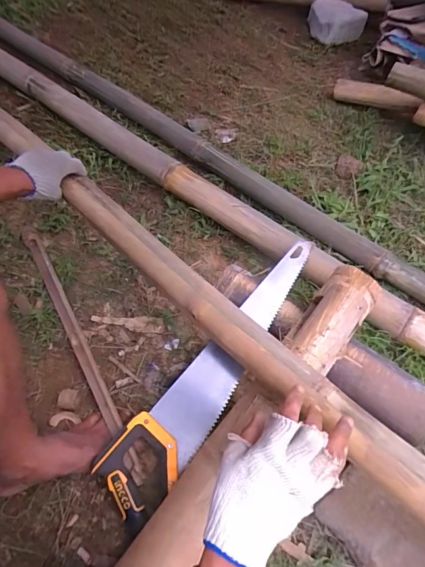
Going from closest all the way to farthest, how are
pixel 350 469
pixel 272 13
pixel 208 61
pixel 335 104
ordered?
pixel 350 469, pixel 335 104, pixel 208 61, pixel 272 13

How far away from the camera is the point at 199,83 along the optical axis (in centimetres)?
126.1

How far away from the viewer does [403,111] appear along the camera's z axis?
1.063 m

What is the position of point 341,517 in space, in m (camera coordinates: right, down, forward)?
(0.187, 0.340, 0.540)

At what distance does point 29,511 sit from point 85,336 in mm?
314

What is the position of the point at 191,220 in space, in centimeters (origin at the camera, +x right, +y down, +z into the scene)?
(-5.4, -15.8, 93.3)

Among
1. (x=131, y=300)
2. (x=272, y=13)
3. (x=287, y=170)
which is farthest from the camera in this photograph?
(x=272, y=13)

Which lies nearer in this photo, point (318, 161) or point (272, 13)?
point (318, 161)

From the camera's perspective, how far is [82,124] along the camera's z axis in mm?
1061

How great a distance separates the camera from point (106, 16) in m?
1.505

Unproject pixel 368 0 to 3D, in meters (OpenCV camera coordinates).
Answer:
(0.596, -1.086, 1.422)

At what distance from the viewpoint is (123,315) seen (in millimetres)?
814

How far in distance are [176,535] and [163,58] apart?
1431mm

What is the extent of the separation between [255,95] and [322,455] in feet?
3.851

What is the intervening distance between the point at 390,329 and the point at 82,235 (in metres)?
0.743

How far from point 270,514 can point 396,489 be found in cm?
15.0

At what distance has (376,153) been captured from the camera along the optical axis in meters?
1.058

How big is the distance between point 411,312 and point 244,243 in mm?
380

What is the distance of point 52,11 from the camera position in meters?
1.532

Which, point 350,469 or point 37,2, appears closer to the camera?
point 350,469

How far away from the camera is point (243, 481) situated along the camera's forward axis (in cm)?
37.4

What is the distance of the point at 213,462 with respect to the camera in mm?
530

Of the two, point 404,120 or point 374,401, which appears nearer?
point 374,401
